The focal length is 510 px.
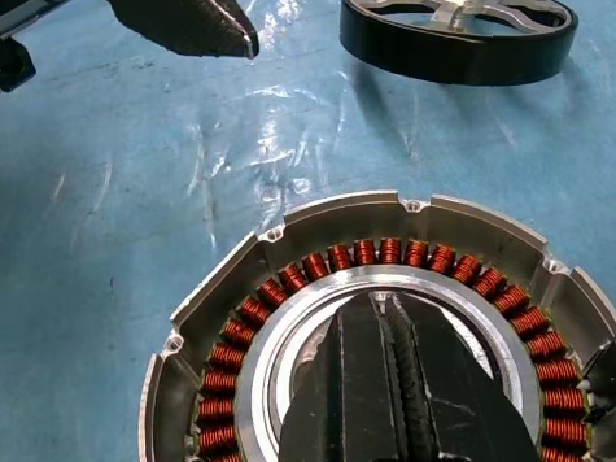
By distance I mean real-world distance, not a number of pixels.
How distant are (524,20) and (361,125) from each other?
7.1 cm

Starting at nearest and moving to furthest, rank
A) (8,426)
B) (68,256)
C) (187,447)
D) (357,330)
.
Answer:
(357,330), (187,447), (8,426), (68,256)

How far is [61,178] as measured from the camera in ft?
0.669

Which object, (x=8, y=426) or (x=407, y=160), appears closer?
(x=8, y=426)

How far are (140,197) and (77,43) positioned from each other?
4.65 inches

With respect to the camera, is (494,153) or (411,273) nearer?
(411,273)

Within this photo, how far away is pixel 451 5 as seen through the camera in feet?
0.639

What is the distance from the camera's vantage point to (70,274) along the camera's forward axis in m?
0.174

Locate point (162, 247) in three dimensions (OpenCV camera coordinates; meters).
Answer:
(-0.049, 0.006, 0.176)

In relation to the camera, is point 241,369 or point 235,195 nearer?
point 241,369

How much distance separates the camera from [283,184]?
0.600 ft

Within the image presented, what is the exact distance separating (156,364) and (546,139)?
0.152 metres

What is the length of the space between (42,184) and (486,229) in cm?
17.0

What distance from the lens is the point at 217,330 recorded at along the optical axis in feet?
0.386

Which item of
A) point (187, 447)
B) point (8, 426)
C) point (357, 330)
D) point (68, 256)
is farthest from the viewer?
point (68, 256)

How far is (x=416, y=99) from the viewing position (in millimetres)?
201

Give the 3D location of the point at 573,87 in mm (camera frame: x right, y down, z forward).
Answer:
(102, -55, 195)

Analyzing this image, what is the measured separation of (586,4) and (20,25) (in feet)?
0.728

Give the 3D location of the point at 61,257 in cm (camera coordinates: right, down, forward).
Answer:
(-8.6, 1.0, 18.0)

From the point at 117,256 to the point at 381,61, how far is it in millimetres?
112

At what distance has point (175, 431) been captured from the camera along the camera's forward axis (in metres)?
0.103

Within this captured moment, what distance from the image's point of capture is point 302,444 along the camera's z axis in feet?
0.202

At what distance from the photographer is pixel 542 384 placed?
0.328 ft
